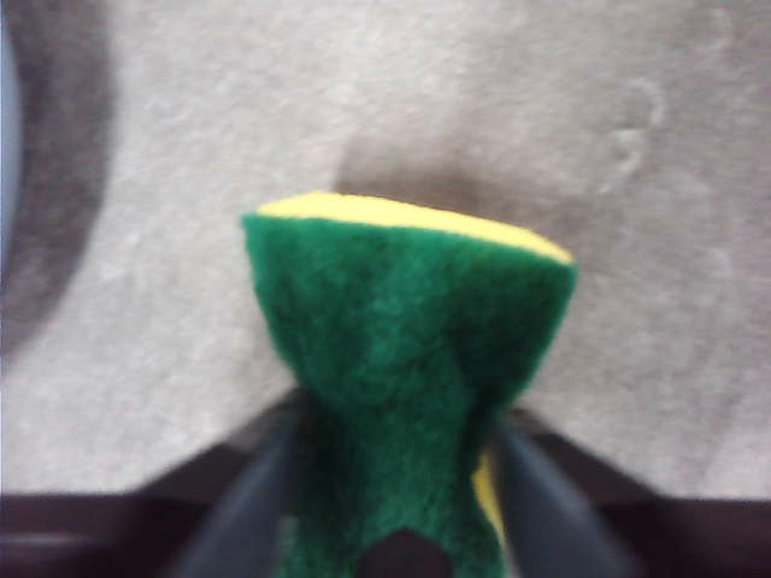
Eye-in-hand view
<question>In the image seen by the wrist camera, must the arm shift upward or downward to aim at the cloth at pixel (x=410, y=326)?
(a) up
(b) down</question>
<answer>(a)</answer>
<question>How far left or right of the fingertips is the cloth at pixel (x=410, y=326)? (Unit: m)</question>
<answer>0.003m to the right</answer>
